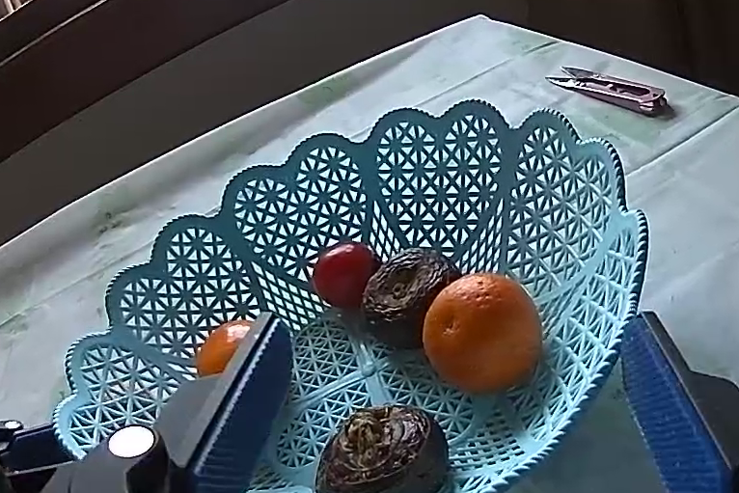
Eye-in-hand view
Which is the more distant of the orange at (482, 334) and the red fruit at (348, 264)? red fruit
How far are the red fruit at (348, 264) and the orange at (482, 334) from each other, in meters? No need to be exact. 0.09
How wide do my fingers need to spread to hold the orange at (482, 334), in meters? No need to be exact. 0.04
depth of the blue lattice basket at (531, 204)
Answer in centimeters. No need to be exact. 23
